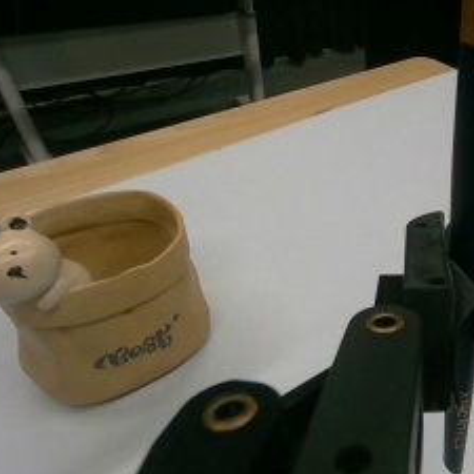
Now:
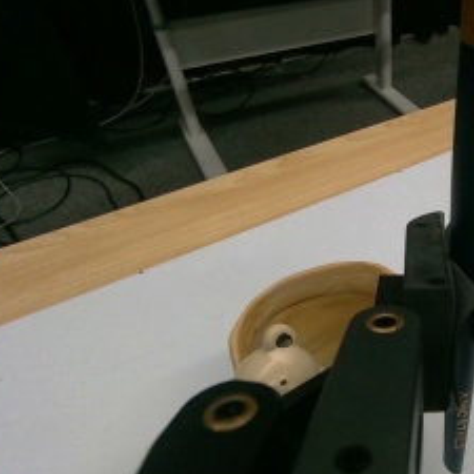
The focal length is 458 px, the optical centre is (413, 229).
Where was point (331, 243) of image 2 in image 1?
hidden
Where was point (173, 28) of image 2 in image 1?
[3, 45]
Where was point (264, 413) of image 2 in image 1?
on the gripper
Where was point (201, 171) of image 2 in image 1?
hidden
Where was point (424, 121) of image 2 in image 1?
[253, 111]
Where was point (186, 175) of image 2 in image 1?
hidden
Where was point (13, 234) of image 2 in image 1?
out of view
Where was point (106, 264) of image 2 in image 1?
out of view
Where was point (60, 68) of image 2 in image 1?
out of view
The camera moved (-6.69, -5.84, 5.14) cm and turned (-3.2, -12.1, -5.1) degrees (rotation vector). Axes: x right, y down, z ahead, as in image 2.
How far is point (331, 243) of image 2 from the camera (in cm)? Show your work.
Match in image 1: hidden, so can't triangulate
Estimated depth ≈ 32.0 cm
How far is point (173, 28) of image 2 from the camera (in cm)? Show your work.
Match in image 1: (3, 45)
Lens distortion: small
With the camera's turn undone = (3, 45) rotated by (3.2, 12.1, 5.1) degrees = (160, 15)
Disparity in x = 160 - 173 = -13 px
Pixels from centre = 160 - 413 = -253 px
Depth = (focal length × move right - pixels from centre × move ahead) / disparity = (458 × (-6.69) - (-253) × 5.14) / (-13) = (-3064.02 - (-1300.42)) / (-13) = -1763.6 / (-13) = 135.7 cm
